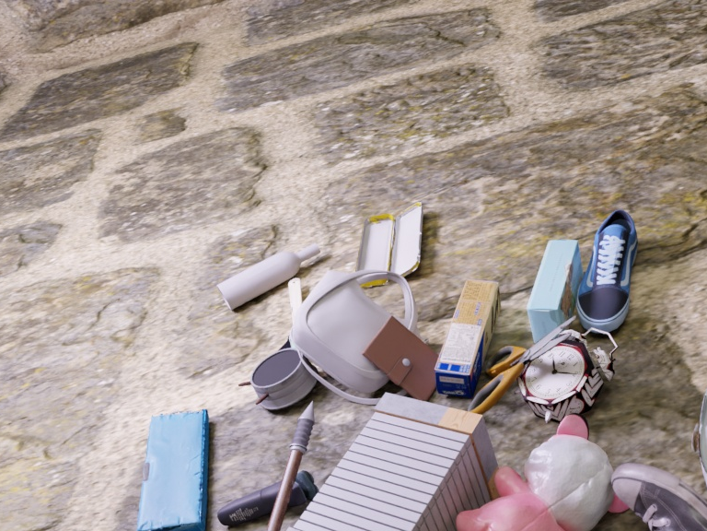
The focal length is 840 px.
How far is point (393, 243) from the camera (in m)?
1.541
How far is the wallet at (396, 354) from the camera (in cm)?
126.7
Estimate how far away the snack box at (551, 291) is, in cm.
132.4
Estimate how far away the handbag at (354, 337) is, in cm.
133.3
